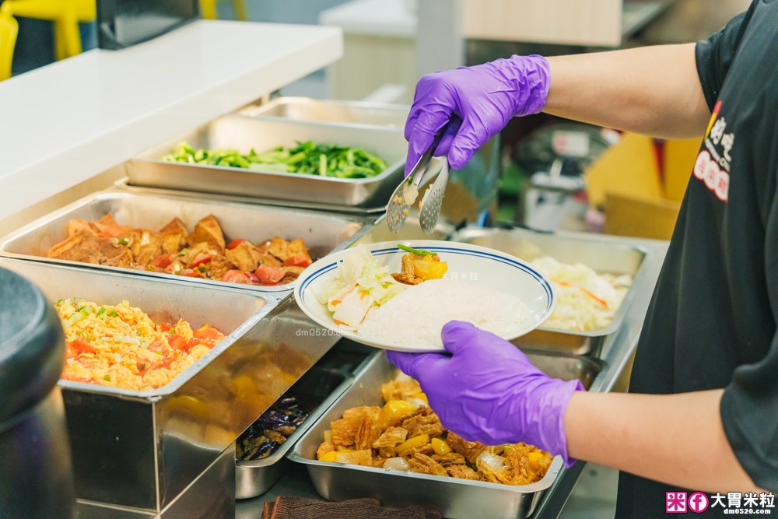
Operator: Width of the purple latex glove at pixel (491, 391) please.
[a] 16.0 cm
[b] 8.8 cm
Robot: [b] 8.8 cm
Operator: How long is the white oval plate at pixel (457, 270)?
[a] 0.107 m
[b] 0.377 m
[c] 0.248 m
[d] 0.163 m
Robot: [c] 0.248 m
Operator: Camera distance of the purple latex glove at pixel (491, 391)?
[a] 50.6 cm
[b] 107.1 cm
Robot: [b] 107.1 cm
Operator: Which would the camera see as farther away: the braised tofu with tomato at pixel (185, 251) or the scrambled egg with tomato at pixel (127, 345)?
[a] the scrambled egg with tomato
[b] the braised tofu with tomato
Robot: [b] the braised tofu with tomato
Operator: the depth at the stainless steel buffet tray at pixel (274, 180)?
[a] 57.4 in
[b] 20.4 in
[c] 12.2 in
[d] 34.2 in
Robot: [a] 57.4 in
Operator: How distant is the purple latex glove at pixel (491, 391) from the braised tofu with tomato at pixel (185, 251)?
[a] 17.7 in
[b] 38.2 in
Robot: [a] 17.7 in
